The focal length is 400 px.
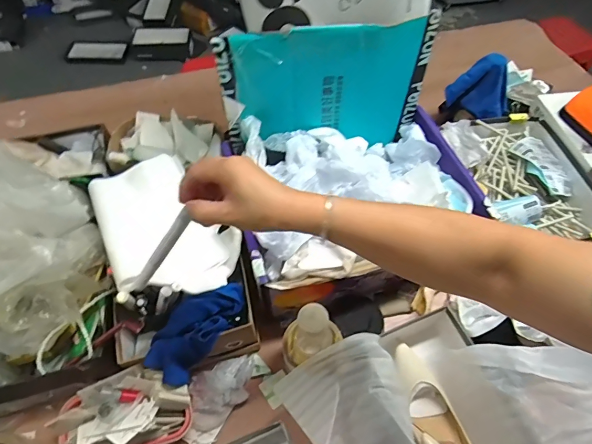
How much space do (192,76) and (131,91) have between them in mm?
155

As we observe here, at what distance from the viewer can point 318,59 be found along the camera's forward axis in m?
0.61

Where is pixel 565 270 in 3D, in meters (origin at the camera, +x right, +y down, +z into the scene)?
(0.221, 0.039, 0.310)

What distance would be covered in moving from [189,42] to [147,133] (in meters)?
1.54

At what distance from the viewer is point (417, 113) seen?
2.530ft

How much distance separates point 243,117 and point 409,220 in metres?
0.41

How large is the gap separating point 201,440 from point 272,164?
43.6 centimetres

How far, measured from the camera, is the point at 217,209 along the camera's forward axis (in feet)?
1.30

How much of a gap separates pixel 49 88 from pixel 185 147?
5.542 ft

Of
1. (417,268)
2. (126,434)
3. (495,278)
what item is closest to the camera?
(495,278)

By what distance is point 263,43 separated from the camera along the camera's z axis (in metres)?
0.58

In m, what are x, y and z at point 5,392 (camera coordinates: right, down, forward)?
(-0.379, 0.224, 0.555)

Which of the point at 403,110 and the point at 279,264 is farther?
the point at 403,110

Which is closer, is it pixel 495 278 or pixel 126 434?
pixel 495 278

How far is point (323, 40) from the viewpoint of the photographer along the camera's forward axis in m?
0.59

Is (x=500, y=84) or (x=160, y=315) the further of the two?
(x=500, y=84)

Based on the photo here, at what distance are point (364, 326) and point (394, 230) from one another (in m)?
0.33

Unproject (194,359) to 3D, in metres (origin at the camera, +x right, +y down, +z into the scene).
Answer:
(-0.139, 0.190, 0.564)

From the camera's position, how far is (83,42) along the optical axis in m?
2.23

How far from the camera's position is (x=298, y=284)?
577mm

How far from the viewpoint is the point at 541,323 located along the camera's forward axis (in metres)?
0.33

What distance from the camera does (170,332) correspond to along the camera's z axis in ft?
1.89

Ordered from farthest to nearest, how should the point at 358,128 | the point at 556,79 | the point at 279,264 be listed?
the point at 556,79 > the point at 358,128 > the point at 279,264
